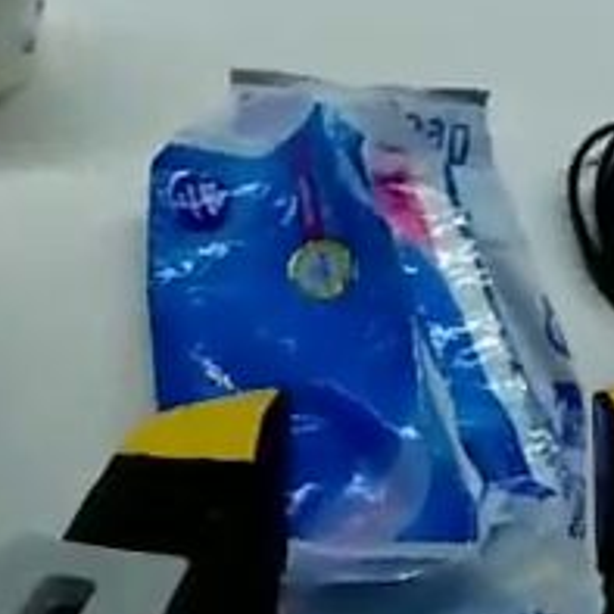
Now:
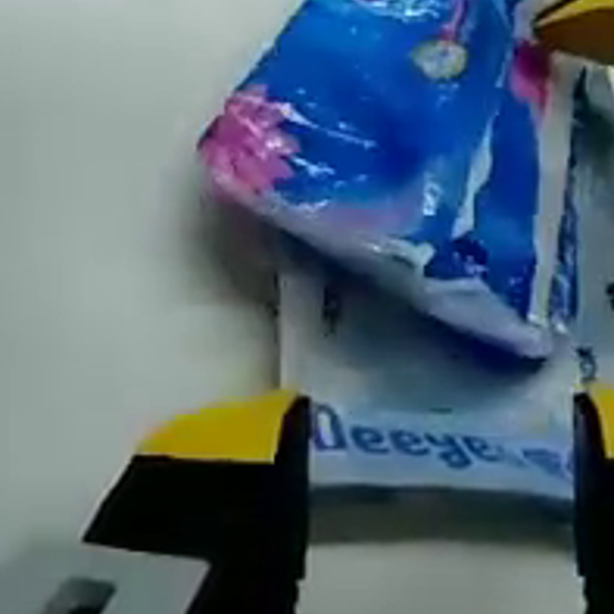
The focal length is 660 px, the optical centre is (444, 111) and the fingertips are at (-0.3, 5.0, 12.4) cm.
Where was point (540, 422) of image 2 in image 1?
[487, 598]
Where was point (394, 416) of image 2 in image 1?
out of view
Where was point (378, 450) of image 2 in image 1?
out of view
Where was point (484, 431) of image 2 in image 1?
out of view
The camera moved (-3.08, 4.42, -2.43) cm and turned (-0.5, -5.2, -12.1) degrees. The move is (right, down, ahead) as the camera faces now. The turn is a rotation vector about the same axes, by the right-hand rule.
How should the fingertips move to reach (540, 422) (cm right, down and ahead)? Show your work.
In image 1: (487, 598)
Lens distortion: too large to triangulate
Depth ≈ 16.8 cm
Right of the camera ≈ 2.7 cm
Down from the camera ≈ 8.6 cm
Offset = (right, down, depth) - fingertips = (2.7, 8.6, 16.8) - (-0.3, 5.0, 12.4) = (3.0, 3.6, 4.4) cm
Between the fingers? no
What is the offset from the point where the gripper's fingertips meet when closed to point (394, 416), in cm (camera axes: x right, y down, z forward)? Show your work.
In image 1: out of view, so can't triangulate
Depth ≈ 14.7 cm
Right of the camera ≈ -1.2 cm
Down from the camera ≈ 7.3 cm
Offset = (right, down, depth) - fingertips = (-1.2, 7.3, 14.7) - (-0.3, 5.0, 12.4) = (-0.9, 2.3, 2.3) cm
Between the fingers? no
